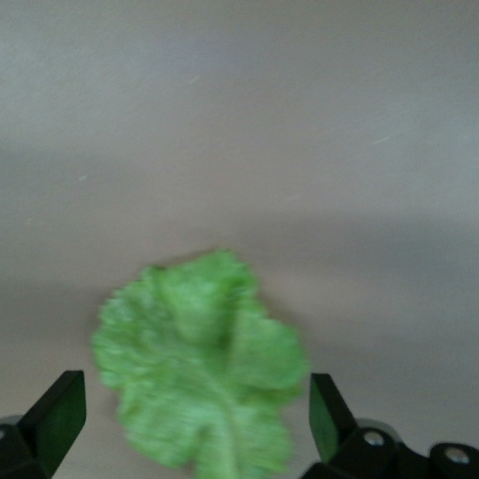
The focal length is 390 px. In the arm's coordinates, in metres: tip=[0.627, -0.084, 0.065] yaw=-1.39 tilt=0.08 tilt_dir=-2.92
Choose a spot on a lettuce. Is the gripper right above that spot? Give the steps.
Lettuce: pixel (205, 371)
Going straight down, the gripper lands at: (205, 331)
Error right in the picture ≈ -0.001 m
Error up in the picture ≈ -0.025 m
Picture right, in the arm's axes = (cos(yaw), sin(yaw)) = (cos(-1.39), sin(-1.39)) = (0.180, -0.984)
Picture up, in the arm's axes = (-sin(yaw), cos(yaw)) = (0.984, 0.180)
Move = error right × picture right + error up × picture up = -0.001 × (0.180, -0.984) + (-0.025) × (0.984, 0.180) = (-0.025, -0.004) m
New position = tip + move = (0.627, -0.084) + (-0.025, -0.004) = (0.602, -0.088) m
Distance to move = √((-0.025)² + (-0.004)²) = 0.025 m
Lined up (within 0.02 m)? 0.025 ≥ 0.02, so no
